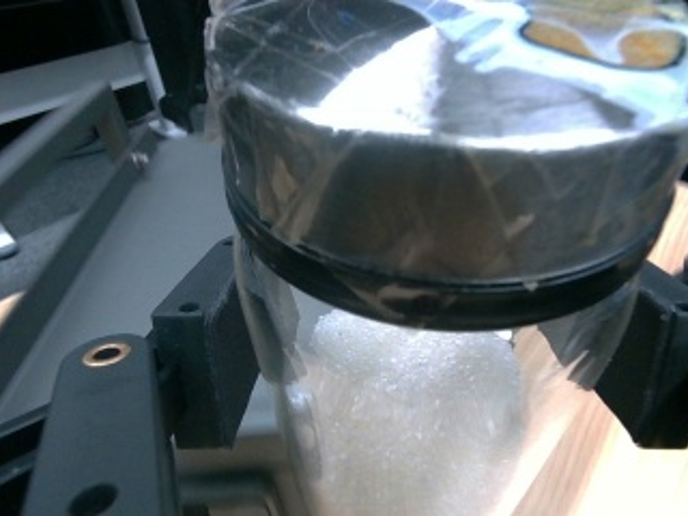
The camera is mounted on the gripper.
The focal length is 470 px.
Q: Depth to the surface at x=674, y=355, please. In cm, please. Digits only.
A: 7
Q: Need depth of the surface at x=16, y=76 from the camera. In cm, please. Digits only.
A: 176
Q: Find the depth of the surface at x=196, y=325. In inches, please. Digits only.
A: 3
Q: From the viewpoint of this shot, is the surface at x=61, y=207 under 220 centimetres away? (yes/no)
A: yes
